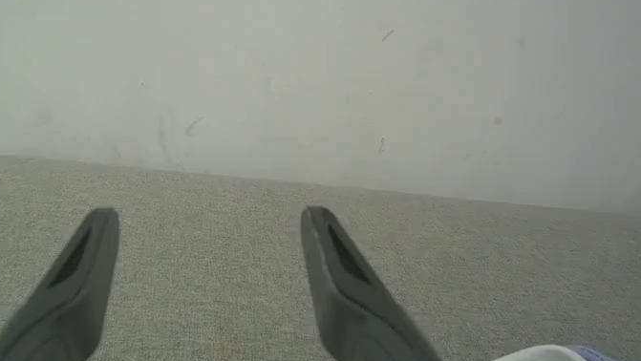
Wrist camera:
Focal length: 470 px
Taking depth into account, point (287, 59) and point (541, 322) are 340 millimeters apart.
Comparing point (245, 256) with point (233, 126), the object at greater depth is point (233, 126).
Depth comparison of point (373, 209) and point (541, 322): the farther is point (373, 209).
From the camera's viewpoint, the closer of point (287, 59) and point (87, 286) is point (87, 286).
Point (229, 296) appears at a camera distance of 277 millimeters.
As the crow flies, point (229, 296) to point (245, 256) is 42 millimeters.
